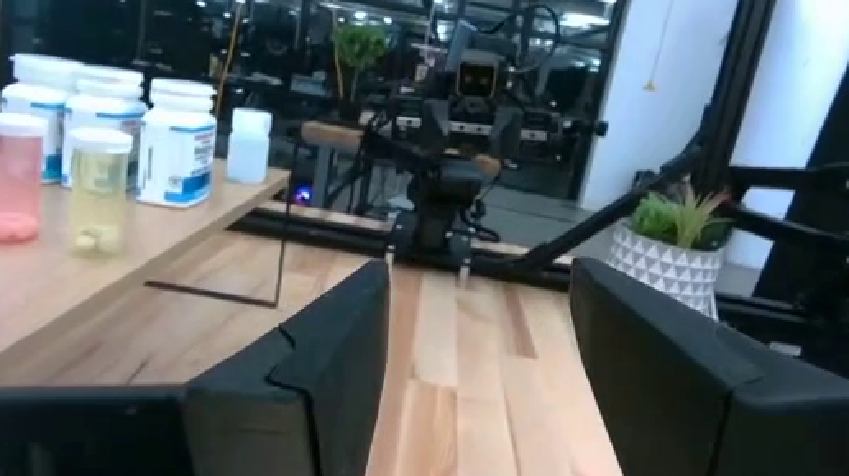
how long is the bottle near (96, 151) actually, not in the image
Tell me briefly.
At its longest, the bottle near (96, 151) measures roughly 6.1 cm.

